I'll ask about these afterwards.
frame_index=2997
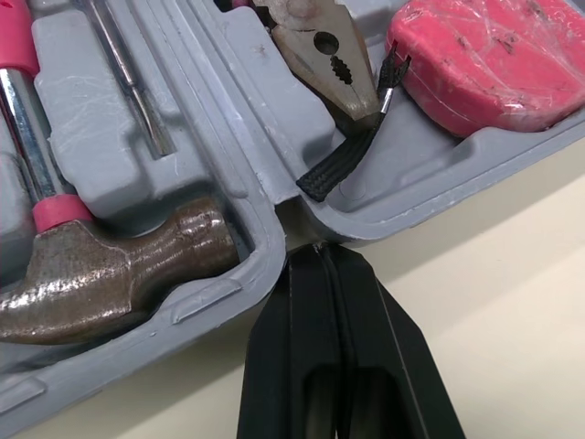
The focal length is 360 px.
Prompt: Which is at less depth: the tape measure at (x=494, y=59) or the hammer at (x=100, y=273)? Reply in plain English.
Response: The hammer, by the look of it.

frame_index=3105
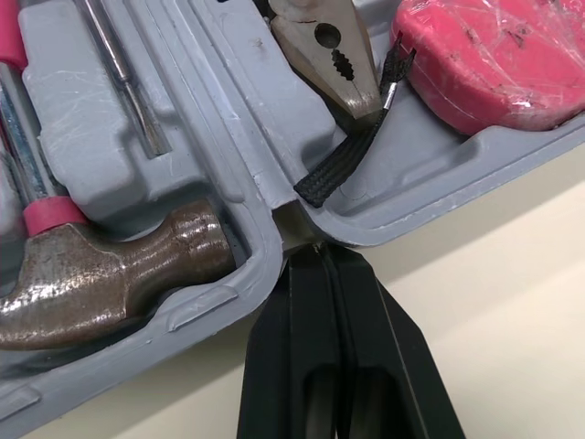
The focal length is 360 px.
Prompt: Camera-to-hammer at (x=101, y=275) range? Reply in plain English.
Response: 3.0 inches from the camera.

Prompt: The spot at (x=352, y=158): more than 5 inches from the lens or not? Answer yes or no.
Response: No.

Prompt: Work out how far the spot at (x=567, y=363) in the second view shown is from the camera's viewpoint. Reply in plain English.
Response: Its depth is about 3.9 inches.

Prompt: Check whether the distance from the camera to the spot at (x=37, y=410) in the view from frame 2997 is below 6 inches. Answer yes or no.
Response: Yes.

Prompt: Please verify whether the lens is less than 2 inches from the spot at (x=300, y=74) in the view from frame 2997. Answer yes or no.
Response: No.

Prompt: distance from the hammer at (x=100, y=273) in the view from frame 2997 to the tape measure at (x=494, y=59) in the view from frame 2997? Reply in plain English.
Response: approx 4.6 inches

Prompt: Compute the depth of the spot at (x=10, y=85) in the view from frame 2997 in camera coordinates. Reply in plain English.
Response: It's roughly 3.8 inches from the lens.

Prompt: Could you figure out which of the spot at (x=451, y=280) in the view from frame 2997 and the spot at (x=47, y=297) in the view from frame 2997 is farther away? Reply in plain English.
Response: The spot at (x=451, y=280) in the view from frame 2997 is deeper.

